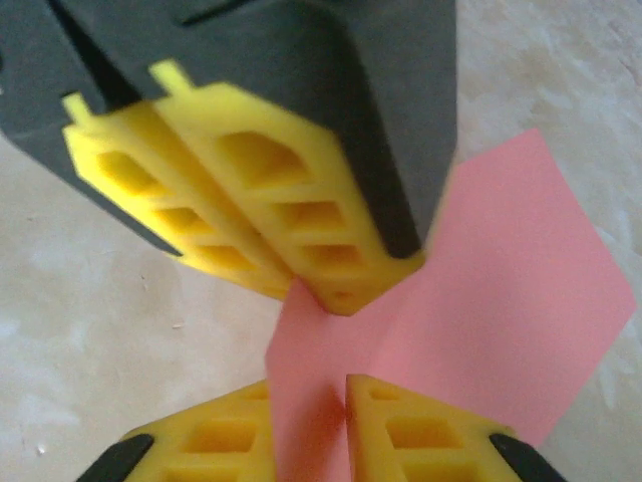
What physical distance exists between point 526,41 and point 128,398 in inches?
12.19

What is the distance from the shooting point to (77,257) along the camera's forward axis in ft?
0.403

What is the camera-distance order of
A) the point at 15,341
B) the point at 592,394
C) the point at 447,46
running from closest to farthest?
1. the point at 447,46
2. the point at 15,341
3. the point at 592,394

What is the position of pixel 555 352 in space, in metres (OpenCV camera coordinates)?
(0.096, 0.044, 0.161)

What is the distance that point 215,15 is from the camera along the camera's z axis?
0.032 m

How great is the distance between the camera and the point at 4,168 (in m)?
0.128

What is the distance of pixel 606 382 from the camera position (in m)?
0.162

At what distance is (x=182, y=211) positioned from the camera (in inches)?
2.71

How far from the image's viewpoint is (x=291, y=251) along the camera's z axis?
65 millimetres

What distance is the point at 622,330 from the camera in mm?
177

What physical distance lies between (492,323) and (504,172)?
0.084m

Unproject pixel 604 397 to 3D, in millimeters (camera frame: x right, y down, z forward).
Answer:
(115, 62, 158)

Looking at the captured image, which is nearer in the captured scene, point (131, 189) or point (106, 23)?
point (106, 23)

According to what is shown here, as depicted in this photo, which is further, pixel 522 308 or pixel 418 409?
pixel 522 308

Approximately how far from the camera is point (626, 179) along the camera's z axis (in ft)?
0.756

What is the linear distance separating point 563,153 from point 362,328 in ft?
0.564

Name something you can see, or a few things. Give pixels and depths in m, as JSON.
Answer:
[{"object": "paper", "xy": [502, 301], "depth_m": 0.163}]

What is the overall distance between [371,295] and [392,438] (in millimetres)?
25
